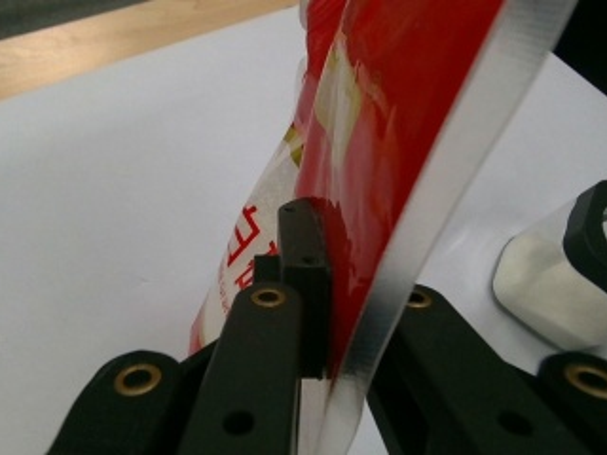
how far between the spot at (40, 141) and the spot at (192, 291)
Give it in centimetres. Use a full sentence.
Taking depth into account, the spot at (40, 141) and the spot at (192, 291) are 14.2 centimeters apart.
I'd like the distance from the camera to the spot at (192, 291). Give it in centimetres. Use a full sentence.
From where the picture was taken, the spot at (192, 291) is about 23.8 centimeters away.
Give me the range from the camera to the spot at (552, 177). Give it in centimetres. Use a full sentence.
The z-distance from the camera to the spot at (552, 177) is 38.3 centimeters.
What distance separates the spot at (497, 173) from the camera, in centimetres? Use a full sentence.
The depth of the spot at (497, 173) is 36.5 centimeters.
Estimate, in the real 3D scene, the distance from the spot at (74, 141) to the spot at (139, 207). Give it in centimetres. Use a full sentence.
The 3D distance between the spot at (74, 141) and the spot at (139, 207) comes to 6.6 centimeters.
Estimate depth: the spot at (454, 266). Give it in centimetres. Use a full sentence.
The depth of the spot at (454, 266) is 30.4 centimeters.
